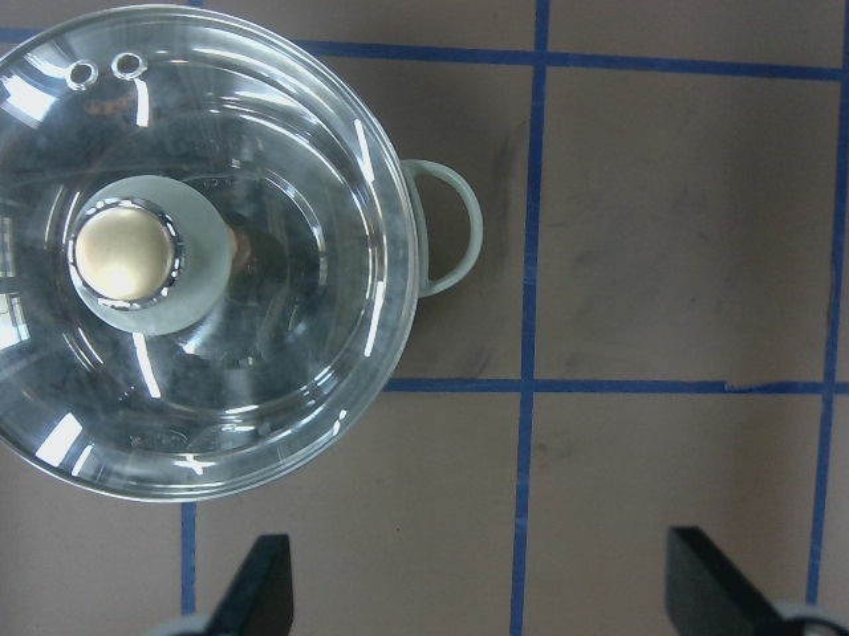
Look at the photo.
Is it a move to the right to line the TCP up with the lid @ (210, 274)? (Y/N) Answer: N
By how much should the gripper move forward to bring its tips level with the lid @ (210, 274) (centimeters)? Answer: 11.1 centimeters
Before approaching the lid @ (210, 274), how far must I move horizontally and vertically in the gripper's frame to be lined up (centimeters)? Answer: left: 10.6 centimeters and up: 6.7 centimeters
